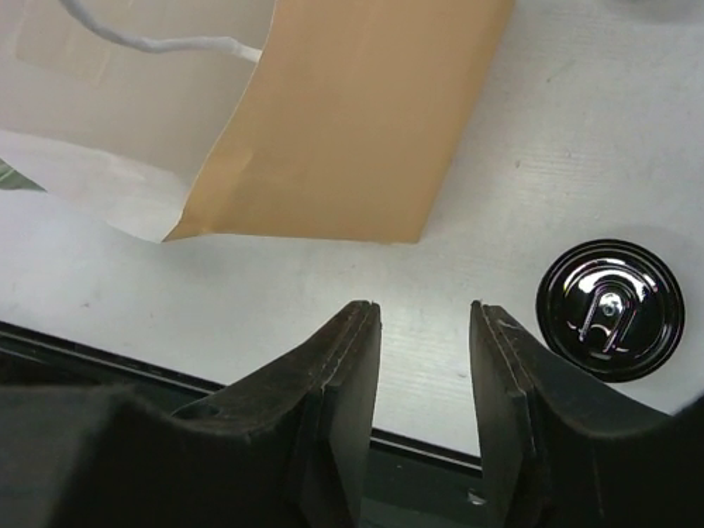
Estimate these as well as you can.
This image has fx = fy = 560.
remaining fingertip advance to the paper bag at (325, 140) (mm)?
Around 98 mm to go.
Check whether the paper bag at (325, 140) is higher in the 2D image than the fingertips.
Yes.
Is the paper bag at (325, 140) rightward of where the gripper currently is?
No.
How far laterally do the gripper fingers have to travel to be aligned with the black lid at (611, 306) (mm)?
Probably 122 mm to the right.
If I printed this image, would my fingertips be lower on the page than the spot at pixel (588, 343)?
No.
